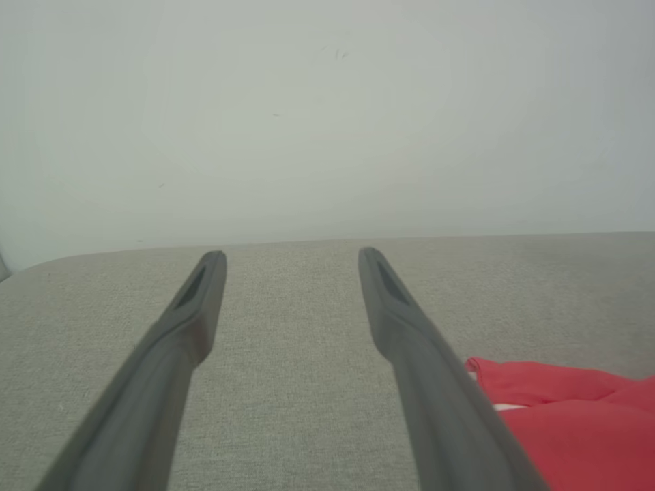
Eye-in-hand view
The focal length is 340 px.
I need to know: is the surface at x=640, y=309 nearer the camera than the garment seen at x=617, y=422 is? no
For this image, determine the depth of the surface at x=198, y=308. The photo places the surface at x=198, y=308 at a depth of 7.6 cm.
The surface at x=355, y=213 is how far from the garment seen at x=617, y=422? The direct distance between the garment seen at x=617, y=422 and the surface at x=355, y=213 works out to 50.3 cm.
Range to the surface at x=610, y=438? By my estimate, the surface at x=610, y=438 is 20.4 cm from the camera.
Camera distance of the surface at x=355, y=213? By my estimate, the surface at x=355, y=213 is 66.5 cm from the camera.
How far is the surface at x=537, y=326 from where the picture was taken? In this image, the depth of the surface at x=537, y=326 is roughly 33.1 cm.
